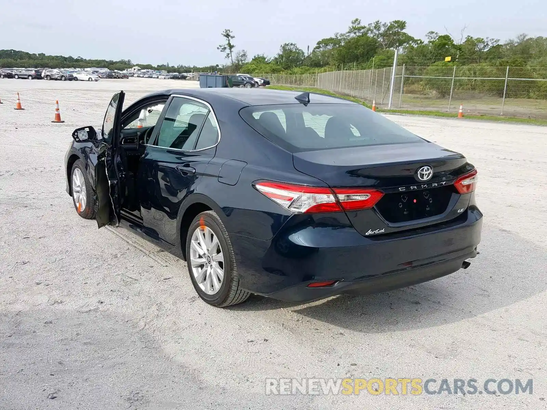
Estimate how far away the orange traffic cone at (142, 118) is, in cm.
579.9
